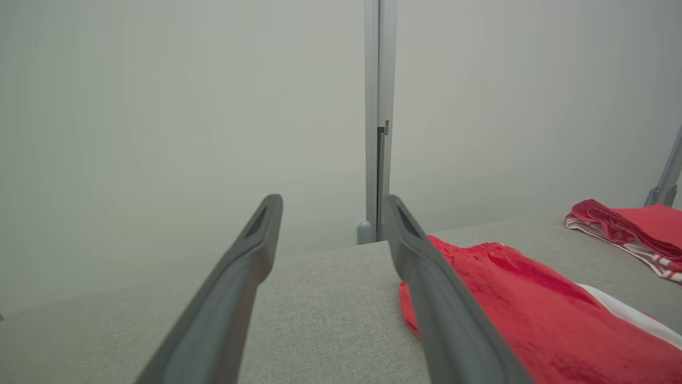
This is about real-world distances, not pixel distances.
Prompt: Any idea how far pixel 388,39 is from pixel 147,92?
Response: about 495 mm

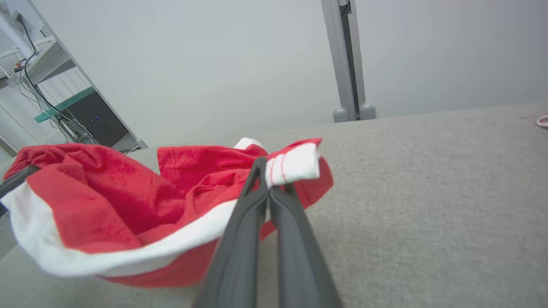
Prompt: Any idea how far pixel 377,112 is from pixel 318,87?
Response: about 174 mm

